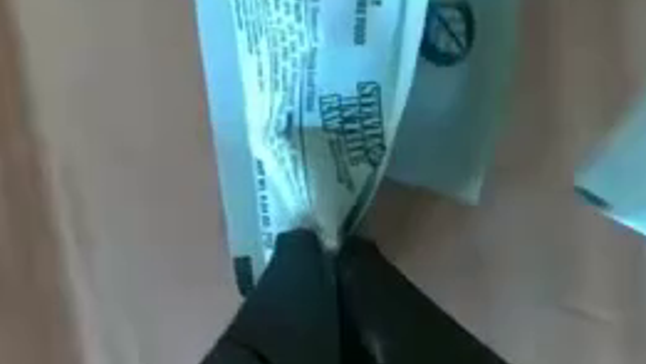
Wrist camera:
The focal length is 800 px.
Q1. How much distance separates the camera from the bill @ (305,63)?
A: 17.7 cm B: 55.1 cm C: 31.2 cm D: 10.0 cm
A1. D

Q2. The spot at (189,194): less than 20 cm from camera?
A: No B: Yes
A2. B

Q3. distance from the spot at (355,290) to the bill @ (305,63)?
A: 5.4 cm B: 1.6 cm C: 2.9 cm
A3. C

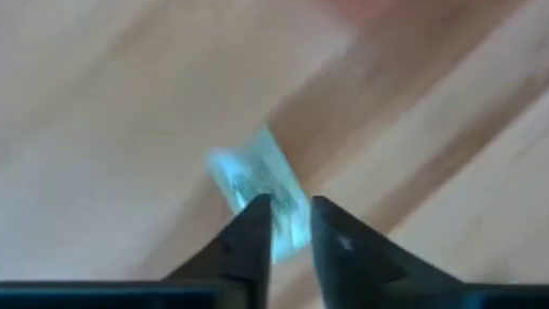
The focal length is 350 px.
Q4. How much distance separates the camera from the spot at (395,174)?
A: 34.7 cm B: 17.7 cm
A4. B

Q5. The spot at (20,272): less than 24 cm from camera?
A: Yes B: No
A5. A

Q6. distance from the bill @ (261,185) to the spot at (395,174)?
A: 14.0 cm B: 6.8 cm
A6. B

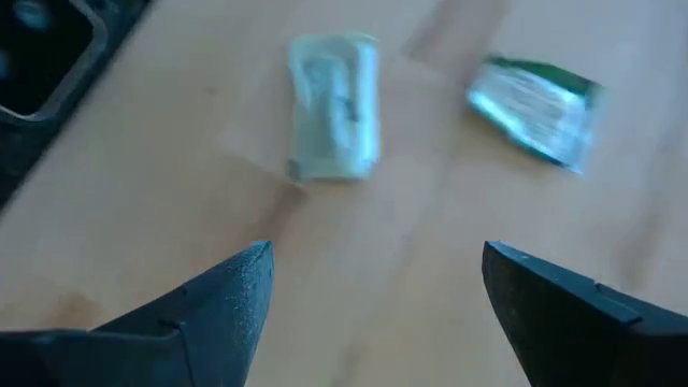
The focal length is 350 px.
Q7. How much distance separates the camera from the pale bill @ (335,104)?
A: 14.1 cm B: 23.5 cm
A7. A

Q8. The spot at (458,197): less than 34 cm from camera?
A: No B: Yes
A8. B

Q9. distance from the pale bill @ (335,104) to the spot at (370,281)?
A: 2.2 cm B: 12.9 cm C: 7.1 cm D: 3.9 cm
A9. C

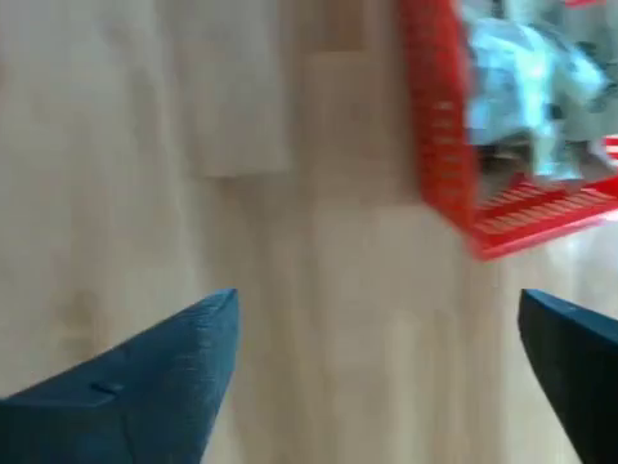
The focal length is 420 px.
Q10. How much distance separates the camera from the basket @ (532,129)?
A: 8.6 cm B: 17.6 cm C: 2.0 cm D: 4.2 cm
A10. B

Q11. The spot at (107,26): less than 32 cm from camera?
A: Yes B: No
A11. A

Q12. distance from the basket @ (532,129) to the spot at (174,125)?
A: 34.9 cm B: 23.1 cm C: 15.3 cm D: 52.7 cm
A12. C

